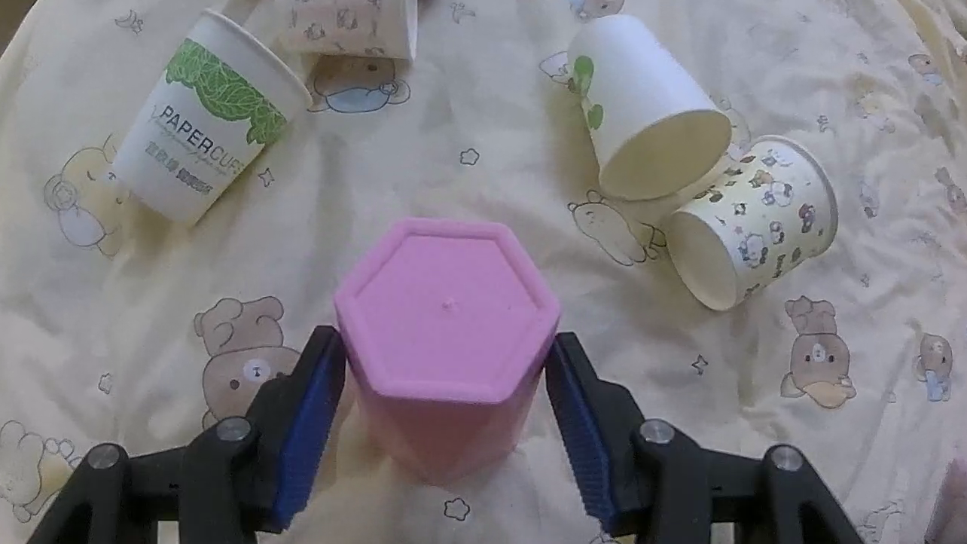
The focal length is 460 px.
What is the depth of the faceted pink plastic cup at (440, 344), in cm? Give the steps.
Real span ≈ 4.8 cm
Edges: (358, 383), (551, 292)
Apparent span = √((551 − 358)² + (383 − 292)²) = 213 px
Distance from the camera = focal length × real span / apparent span = 460 × 4.8 / 213 = 10.4 cm
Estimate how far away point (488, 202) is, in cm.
21.8
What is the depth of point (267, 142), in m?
0.204
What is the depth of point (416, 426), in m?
0.105
